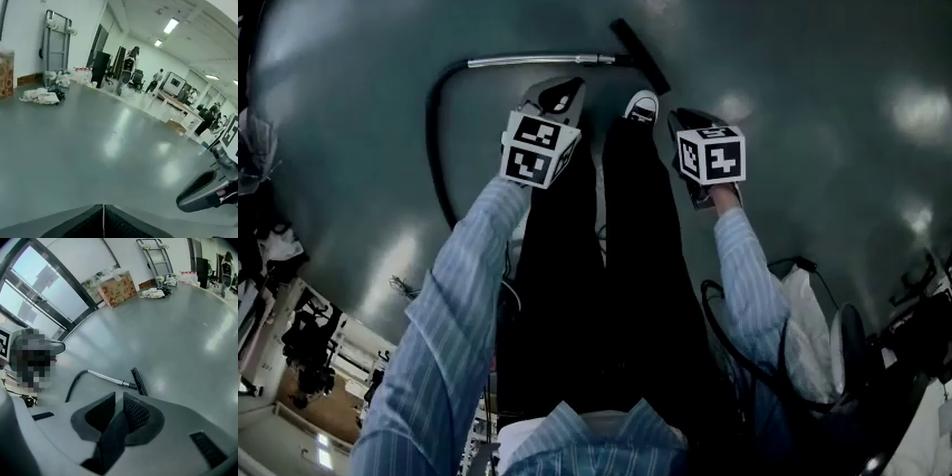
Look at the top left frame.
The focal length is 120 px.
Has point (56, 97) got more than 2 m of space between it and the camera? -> No.
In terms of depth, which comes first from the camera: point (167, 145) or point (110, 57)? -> point (167, 145)
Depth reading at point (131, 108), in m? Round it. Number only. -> 2.3
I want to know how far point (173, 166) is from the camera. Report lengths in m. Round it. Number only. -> 1.1
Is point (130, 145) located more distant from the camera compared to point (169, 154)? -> No.
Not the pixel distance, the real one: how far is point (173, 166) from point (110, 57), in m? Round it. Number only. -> 3.5
